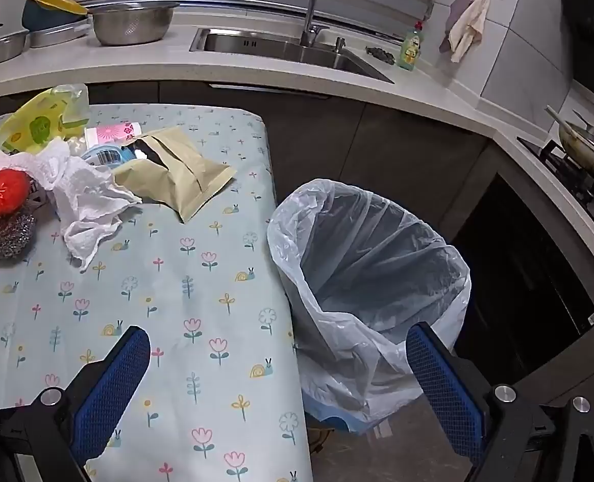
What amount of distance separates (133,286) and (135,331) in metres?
0.199

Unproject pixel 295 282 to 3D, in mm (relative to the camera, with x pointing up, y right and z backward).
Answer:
(-38, -2, -293)

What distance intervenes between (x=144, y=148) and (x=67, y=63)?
49.7 cm

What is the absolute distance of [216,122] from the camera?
1.726ft

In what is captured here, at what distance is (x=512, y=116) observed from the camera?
0.983 metres

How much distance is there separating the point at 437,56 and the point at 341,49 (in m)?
0.438

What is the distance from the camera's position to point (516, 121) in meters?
1.006

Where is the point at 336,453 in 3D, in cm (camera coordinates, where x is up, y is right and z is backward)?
(-66.2, 13.3, -82.4)

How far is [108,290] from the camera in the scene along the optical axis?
25.8cm

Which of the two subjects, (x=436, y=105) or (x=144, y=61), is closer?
(x=144, y=61)

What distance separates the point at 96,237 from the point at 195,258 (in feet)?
0.363

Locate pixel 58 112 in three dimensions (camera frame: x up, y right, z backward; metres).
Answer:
(0.184, -0.334, -0.326)

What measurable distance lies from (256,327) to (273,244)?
87mm

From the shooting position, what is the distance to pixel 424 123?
82.2cm

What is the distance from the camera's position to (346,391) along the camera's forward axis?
29.1 centimetres

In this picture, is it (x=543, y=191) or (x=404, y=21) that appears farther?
(x=404, y=21)

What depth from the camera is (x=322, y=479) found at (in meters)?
0.755

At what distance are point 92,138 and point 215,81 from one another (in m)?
0.358

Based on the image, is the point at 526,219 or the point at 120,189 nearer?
the point at 120,189

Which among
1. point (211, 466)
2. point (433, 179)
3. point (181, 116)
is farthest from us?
point (433, 179)

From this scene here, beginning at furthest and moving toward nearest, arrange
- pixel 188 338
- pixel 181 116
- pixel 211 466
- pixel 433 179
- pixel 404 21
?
pixel 404 21
pixel 433 179
pixel 181 116
pixel 188 338
pixel 211 466

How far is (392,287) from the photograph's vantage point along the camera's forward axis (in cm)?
49.9

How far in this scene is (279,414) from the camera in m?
0.222
